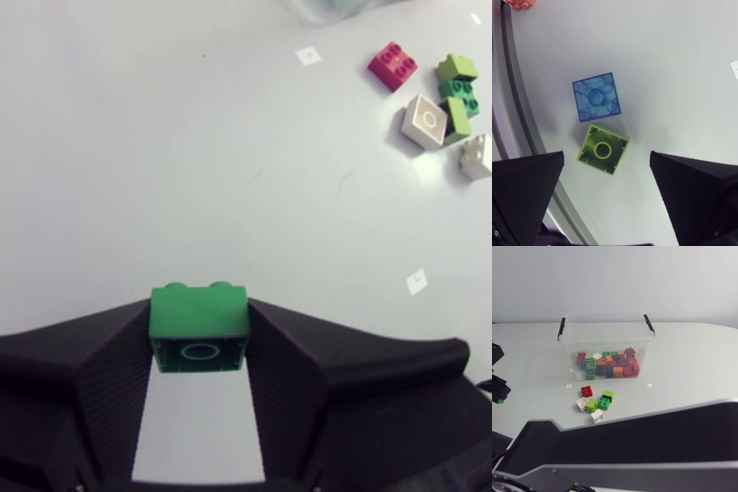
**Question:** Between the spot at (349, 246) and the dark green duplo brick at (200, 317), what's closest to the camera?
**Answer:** The dark green duplo brick at (200, 317).

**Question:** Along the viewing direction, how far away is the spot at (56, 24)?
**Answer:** ~20.0 cm.

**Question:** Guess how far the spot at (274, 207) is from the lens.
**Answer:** ~21.3 cm.

